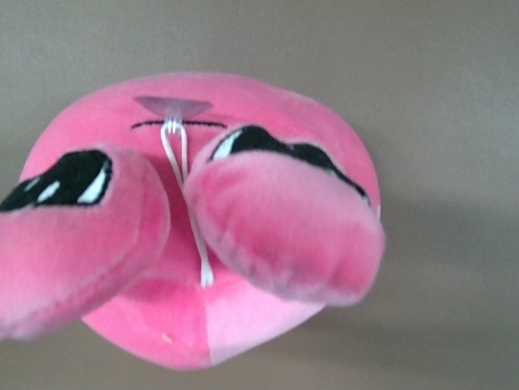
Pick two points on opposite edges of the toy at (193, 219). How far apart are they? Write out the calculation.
True size ≈ 10.0 cm
Edge pixels: (14, 189), (381, 252)
Size in pixels = √((381 - 14)² + (252 - 189)²) = 372 px
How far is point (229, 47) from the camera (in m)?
0.269
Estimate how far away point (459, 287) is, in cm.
30.3
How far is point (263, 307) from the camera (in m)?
0.159
